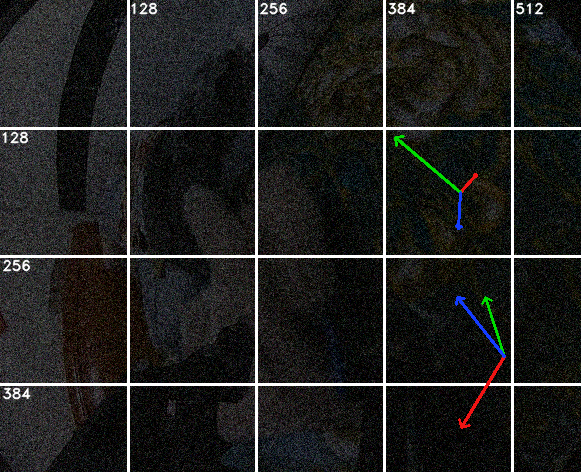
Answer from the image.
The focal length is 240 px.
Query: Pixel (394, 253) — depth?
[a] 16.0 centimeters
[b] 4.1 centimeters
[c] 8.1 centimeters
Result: [a] 16.0 centimeters
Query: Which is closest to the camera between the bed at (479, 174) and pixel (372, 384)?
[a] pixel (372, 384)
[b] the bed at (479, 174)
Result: [a] pixel (372, 384)
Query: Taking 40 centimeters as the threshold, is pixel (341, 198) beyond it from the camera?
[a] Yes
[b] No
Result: [b] No
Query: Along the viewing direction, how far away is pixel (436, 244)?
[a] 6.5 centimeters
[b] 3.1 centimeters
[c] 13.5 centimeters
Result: [c] 13.5 centimeters
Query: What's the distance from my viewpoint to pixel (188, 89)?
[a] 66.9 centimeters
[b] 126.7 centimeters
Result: [a] 66.9 centimeters
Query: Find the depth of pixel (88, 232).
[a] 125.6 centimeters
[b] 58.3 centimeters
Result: [a] 125.6 centimeters
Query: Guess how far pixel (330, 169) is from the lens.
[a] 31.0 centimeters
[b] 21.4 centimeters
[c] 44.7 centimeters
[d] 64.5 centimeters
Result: [b] 21.4 centimeters
